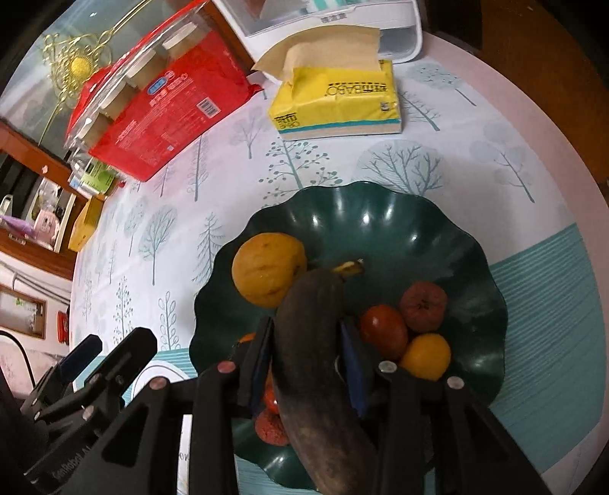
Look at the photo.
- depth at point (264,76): 33.3 centimeters.
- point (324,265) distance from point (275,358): 8.9 centimeters.
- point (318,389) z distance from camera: 8.8 centimeters.
